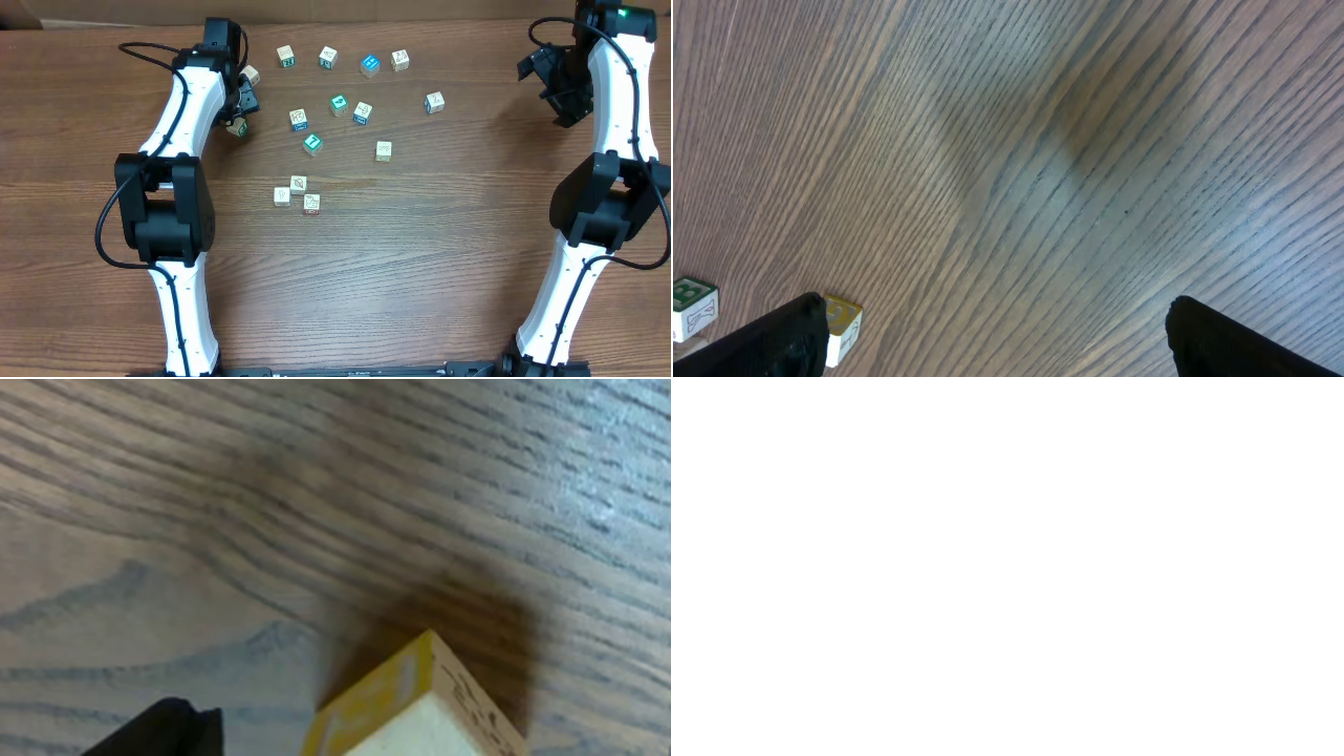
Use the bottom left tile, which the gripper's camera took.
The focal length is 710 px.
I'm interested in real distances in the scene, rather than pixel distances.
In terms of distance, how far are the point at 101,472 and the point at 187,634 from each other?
3.5 cm

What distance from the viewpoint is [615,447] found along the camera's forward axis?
0.127 meters

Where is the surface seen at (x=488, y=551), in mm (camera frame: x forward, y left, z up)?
(134, -29, 3)

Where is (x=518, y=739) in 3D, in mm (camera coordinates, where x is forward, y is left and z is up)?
(138, -36, -33)

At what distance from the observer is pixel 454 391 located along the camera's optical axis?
0.128m

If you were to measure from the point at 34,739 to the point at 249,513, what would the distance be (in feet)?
0.210

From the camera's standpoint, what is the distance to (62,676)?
15.1 cm

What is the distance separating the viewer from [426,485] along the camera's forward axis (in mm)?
133

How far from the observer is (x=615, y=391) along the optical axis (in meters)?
0.124

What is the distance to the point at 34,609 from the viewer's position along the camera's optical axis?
0.487ft

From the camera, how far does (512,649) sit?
0.452ft

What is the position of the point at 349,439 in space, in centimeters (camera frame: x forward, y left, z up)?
(13.3, -0.3, 2.4)

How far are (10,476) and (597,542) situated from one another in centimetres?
11.3

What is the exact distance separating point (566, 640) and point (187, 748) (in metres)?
0.075

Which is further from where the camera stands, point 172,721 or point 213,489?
point 213,489

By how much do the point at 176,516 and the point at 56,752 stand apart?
55 mm

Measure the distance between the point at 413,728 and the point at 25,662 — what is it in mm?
83

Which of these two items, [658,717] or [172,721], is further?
[658,717]

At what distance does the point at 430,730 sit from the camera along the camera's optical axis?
4.34 inches

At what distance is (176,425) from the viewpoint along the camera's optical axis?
0.448 ft

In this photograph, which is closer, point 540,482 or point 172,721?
point 172,721
